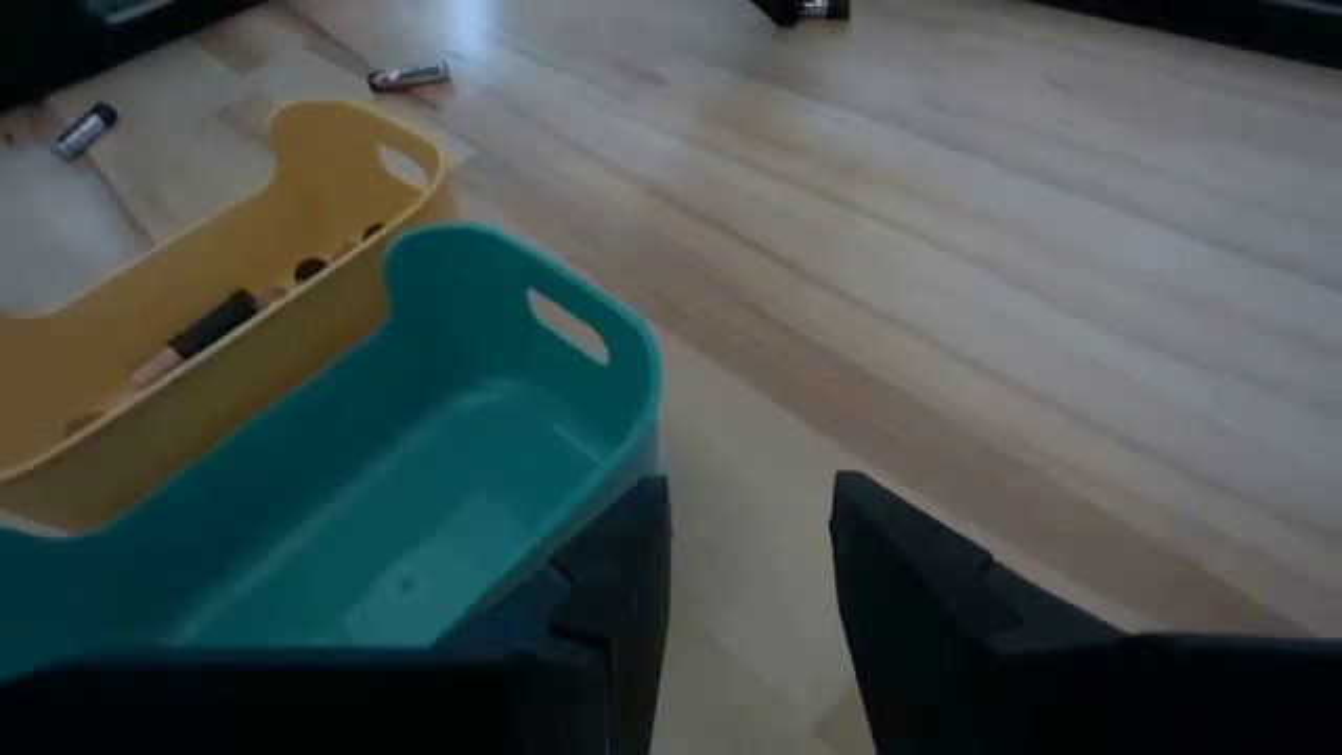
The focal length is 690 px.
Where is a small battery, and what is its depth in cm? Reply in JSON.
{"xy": [95, 124], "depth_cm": 38.3}
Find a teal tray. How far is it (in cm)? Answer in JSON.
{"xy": [384, 502], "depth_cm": 20.6}
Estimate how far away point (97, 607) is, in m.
0.17
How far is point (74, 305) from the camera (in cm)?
22.6
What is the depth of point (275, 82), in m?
0.40
